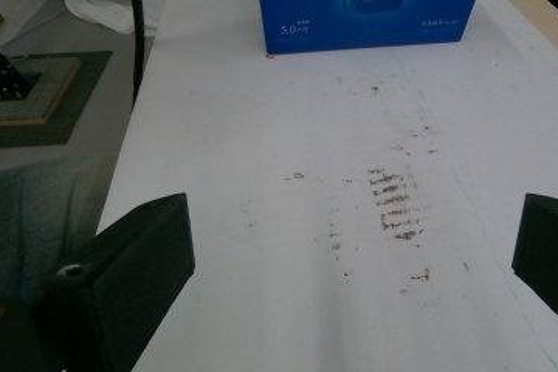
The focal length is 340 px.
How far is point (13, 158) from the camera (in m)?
1.18
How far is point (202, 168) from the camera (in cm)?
30.1
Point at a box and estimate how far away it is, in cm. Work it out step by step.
Position in the image: (366, 24)
Endpoints: (264, 27), (464, 27)
Size in pixels = 464 - 264 = 200 px
True size: about 24.1 cm
Depth = focal length * true size / size in pixels = 340 * 24.1 / 200 = 41.0 cm
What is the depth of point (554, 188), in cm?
28.7
